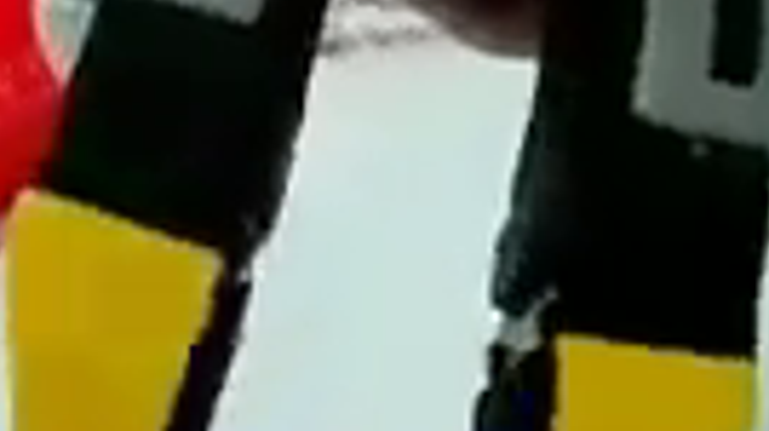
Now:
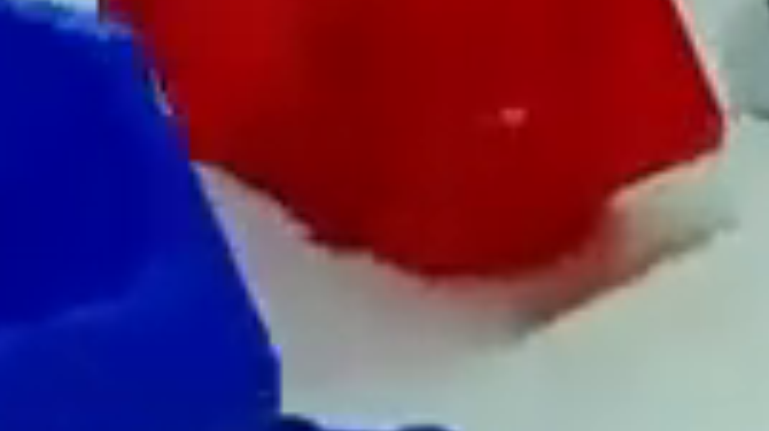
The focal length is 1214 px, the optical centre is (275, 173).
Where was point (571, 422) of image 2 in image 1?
out of view
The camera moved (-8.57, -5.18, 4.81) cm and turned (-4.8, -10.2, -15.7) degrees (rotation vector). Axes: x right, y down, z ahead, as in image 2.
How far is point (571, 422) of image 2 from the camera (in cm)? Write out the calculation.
In image 1: out of view, so can't triangulate
Estimated depth ≈ 24.7 cm
